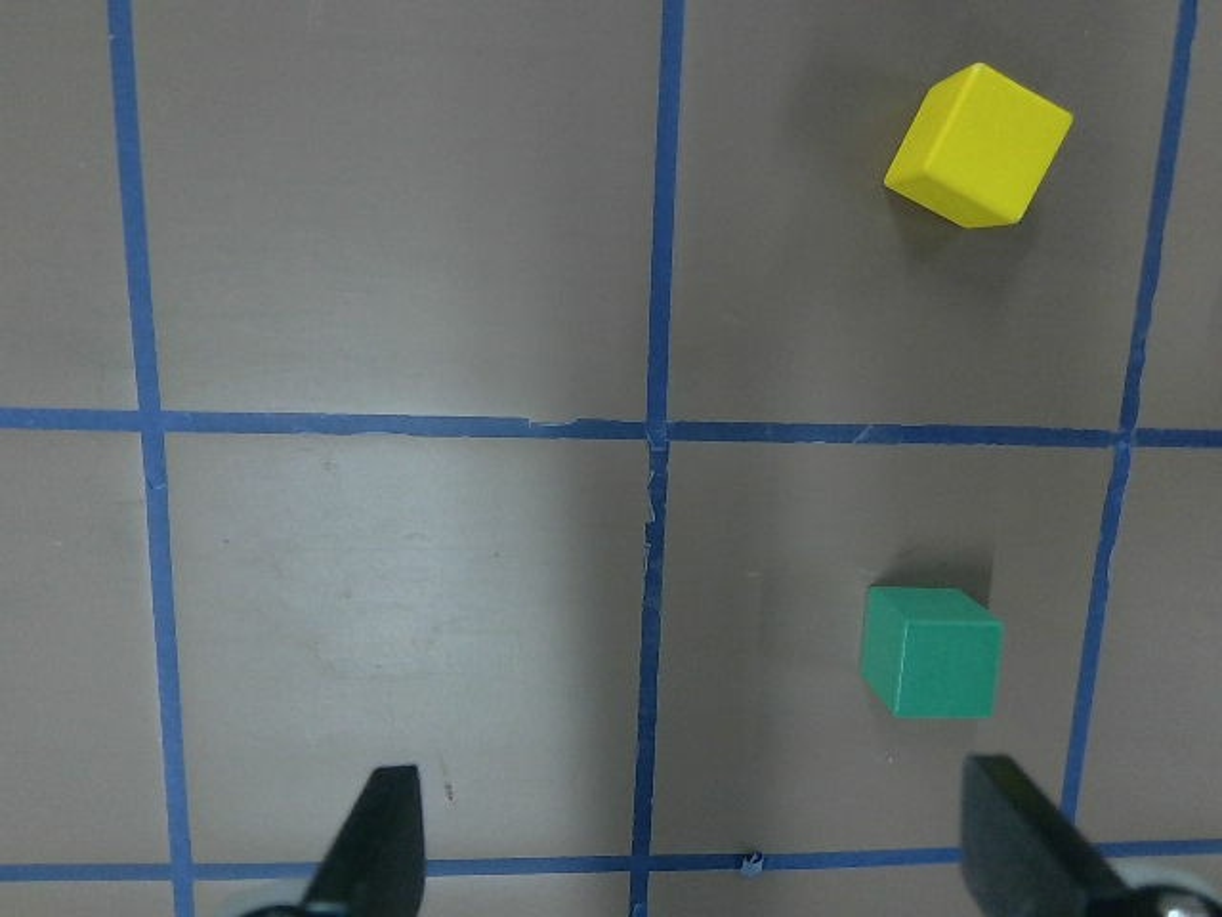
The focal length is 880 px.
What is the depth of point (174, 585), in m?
0.434
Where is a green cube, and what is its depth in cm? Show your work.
Position in the image: (930, 648)
Edge pixels: (864, 651), (999, 655)
Span in the image = √((999 − 864)² + (655 − 651)²) = 135 px
Physical span ≈ 6.5 cm
Depth = focal length × physical span ÷ span in the image = 880 × 6.5 ÷ 135 = 42.4 cm
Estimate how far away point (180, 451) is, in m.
0.421
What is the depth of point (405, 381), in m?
0.422
